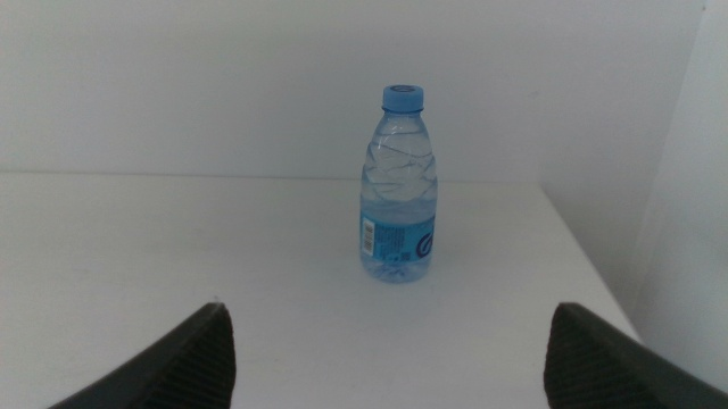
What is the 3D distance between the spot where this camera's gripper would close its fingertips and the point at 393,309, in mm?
305

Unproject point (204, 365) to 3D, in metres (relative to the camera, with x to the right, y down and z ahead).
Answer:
(-0.030, 0.031, 0.098)

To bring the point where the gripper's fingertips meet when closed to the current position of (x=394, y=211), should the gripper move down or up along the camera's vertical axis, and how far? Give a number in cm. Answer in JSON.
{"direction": "up", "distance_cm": 2.5}

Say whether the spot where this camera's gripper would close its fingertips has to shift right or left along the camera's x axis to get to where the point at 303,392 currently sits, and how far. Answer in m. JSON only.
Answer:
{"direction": "left", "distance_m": 0.046}

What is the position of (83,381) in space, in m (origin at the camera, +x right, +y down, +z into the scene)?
(-0.181, 0.115, 0.334)

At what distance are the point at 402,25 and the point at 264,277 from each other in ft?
1.033

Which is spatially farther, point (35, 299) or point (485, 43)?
point (485, 43)

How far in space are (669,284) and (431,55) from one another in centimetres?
38.5

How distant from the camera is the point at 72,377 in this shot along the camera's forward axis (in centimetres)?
33.5

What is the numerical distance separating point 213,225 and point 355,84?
228 mm

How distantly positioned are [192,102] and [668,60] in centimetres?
54.7

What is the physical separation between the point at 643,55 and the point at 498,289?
0.333 meters

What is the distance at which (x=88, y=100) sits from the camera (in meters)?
0.612

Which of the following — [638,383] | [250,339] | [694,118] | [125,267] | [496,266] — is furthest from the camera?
[694,118]

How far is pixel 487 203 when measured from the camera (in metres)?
0.598

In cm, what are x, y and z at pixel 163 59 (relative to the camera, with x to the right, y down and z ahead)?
(-22.9, -16.5, 59.1)

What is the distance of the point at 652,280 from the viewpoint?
2.106ft

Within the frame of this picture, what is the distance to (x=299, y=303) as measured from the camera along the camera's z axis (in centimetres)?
41.7

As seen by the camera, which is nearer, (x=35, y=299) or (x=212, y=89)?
(x=35, y=299)

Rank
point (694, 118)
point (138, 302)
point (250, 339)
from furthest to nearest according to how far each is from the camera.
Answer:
point (694, 118), point (138, 302), point (250, 339)

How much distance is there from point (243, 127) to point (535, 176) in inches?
14.44

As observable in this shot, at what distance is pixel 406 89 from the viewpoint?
40.1cm

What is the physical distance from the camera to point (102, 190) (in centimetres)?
59.3

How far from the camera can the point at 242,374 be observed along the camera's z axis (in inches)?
13.68

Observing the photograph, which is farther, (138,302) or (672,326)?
(672,326)

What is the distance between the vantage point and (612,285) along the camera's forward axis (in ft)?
2.365

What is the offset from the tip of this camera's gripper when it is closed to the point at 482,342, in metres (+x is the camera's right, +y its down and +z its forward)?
(0.083, 0.073, 0.269)
